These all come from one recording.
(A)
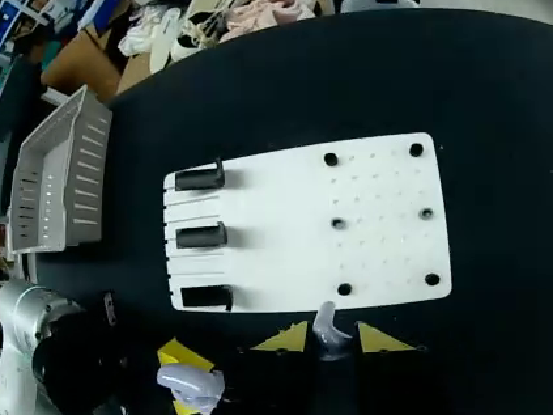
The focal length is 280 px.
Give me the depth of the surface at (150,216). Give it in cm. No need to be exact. The depth at the surface at (150,216) is 33 cm.
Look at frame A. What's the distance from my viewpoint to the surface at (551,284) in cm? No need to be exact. The surface at (551,284) sits 17 cm from the camera.
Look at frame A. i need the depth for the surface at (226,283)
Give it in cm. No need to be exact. The range from the camera to the surface at (226,283) is 28 cm.
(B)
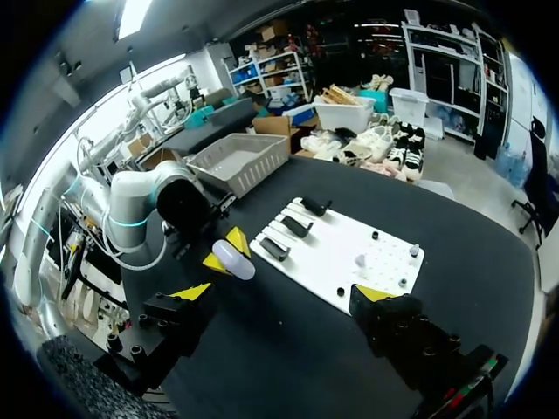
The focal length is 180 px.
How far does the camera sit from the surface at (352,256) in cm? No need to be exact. In camera coordinates, the surface at (352,256) has a depth of 29 cm.
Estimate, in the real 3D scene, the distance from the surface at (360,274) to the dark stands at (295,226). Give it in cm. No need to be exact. The vector from the surface at (360,274) to the dark stands at (295,226) has a length of 14 cm.
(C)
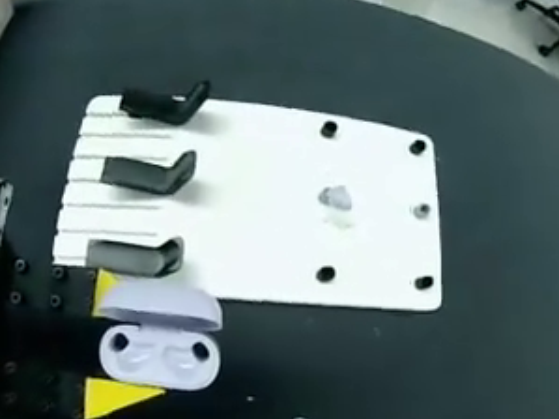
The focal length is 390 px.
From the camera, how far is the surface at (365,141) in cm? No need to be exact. In camera coordinates, the surface at (365,141) has a depth of 33 cm.
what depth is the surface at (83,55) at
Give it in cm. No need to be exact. The depth of the surface at (83,55) is 33 cm.
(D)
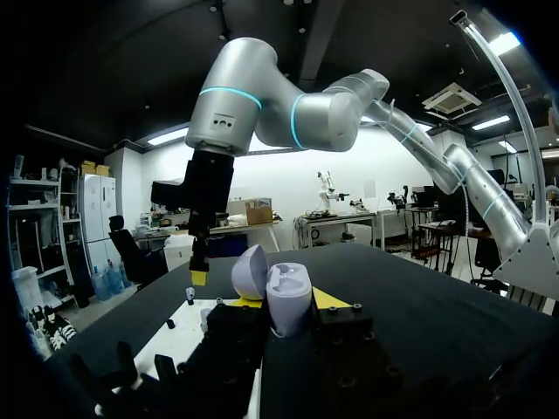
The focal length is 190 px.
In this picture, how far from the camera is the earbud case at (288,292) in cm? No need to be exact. Along the camera's viewing axis, the earbud case at (288,292) is 9 cm out.
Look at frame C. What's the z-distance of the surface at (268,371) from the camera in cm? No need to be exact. Judging by eye, the surface at (268,371) is 26 cm from the camera.
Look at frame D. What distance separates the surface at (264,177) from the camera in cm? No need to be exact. The surface at (264,177) is at a depth of 303 cm.
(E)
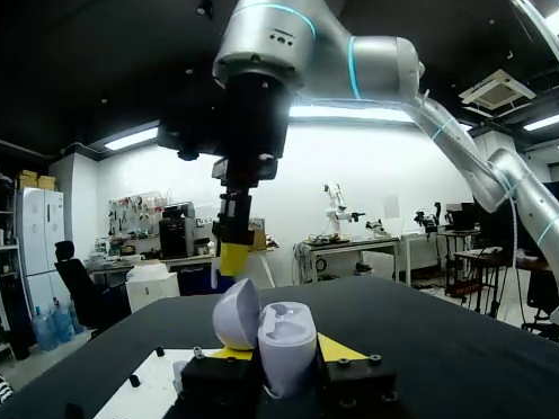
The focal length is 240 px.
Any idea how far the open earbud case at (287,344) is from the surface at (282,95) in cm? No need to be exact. The surface at (282,95) lies at a distance from the open earbud case at (287,344) of about 20 cm.
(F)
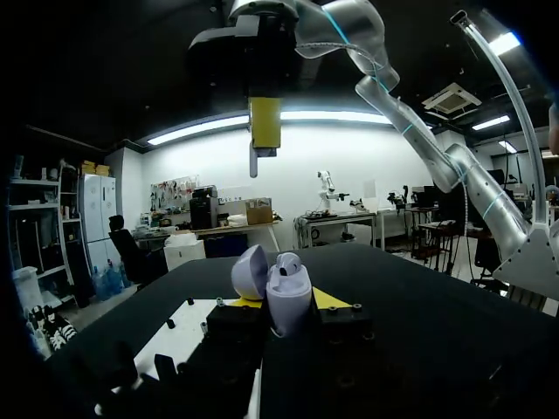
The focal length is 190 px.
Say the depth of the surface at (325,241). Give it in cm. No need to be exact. The surface at (325,241) lies at roughly 306 cm from the camera.
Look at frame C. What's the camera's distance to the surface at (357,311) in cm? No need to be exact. The distance from the camera to the surface at (357,311) is 28 cm.
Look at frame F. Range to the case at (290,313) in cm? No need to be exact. The depth at the case at (290,313) is 9 cm.
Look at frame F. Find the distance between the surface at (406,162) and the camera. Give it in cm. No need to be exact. The depth at the surface at (406,162) is 318 cm.
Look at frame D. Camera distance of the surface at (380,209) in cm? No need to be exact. The depth of the surface at (380,209) is 268 cm.
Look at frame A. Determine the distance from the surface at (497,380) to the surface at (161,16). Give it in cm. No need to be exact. The surface at (497,380) and the surface at (161,16) sit about 115 cm from each other.
